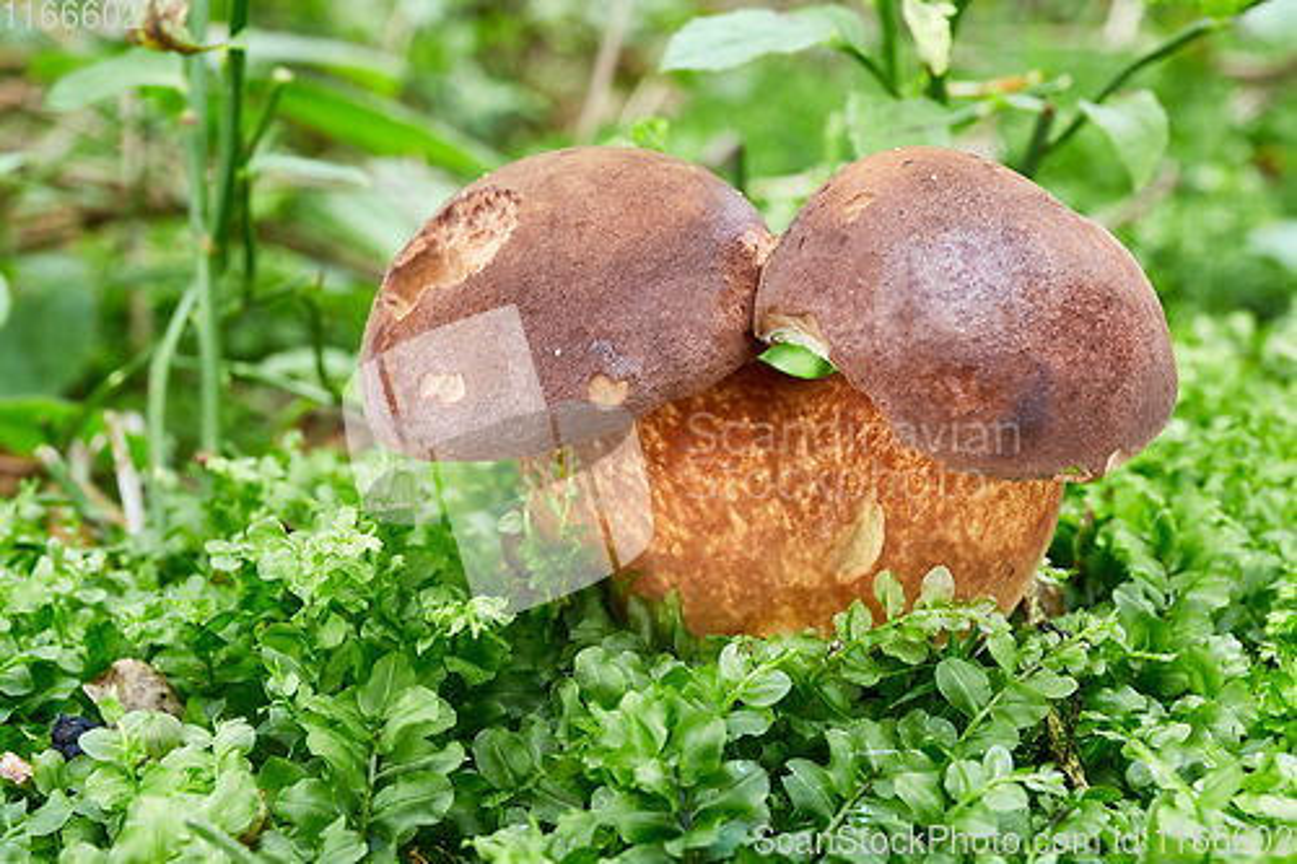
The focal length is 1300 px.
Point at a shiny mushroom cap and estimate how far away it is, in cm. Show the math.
Location: (976, 315)
Edge pixels: (795, 221), (1168, 419)
Size in pixels = sqrt((1168 - 795)**2 + (419 - 221)**2) = 422 px
Actual size ~ 5.9 cm
Distance from the camera = focal length * actual size / size in pixels = 1300 * 5.9 / 422 = 18.2 cm
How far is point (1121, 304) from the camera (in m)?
0.18
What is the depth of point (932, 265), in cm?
17.9
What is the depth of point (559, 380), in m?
0.19
